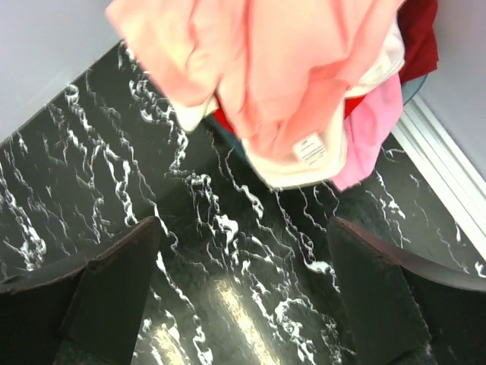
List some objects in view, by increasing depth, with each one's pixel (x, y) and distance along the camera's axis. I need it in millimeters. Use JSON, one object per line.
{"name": "pink cloth", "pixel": [280, 71], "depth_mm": 241}
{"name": "red cloth", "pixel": [416, 18], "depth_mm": 294}
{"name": "pink cloth", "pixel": [366, 128], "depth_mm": 303}
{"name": "red cloth", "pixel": [219, 116], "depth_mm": 354}

